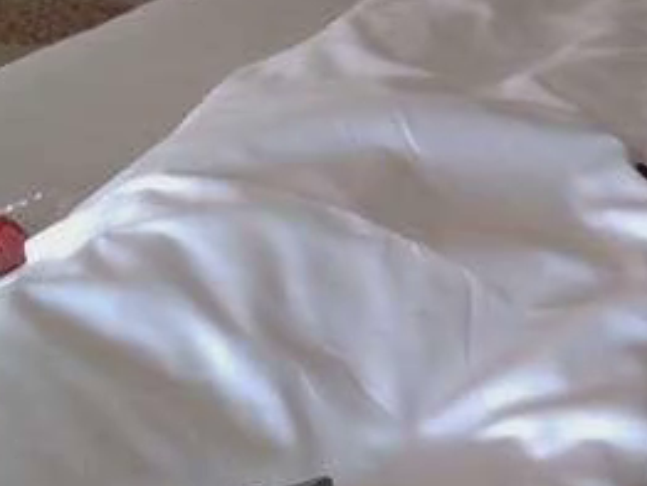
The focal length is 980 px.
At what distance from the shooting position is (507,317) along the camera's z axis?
0.43 m

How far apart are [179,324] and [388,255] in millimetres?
100

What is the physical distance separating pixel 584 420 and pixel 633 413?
20 mm

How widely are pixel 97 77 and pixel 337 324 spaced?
0.85 m

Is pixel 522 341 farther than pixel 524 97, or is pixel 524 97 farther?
pixel 524 97

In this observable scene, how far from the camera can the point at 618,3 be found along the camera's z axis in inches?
41.34

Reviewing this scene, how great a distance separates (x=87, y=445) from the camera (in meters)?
0.31

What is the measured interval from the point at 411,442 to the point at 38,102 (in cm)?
81.6

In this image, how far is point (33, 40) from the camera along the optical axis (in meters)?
2.74

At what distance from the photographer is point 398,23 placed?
2.594 ft

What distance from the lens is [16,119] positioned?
1049 mm

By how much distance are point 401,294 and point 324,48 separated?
0.33 metres

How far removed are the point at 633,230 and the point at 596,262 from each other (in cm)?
4.2

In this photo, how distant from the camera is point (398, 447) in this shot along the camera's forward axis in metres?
0.38

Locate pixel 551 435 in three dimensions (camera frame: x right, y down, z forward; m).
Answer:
(0.090, 0.076, 0.373)

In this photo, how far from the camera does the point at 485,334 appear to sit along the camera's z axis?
1.366 feet

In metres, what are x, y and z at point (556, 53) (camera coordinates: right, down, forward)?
(0.203, -0.166, 0.832)

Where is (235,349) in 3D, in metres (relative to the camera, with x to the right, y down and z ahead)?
(-0.031, 0.039, 0.367)

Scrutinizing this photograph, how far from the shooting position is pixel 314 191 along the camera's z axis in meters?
0.44
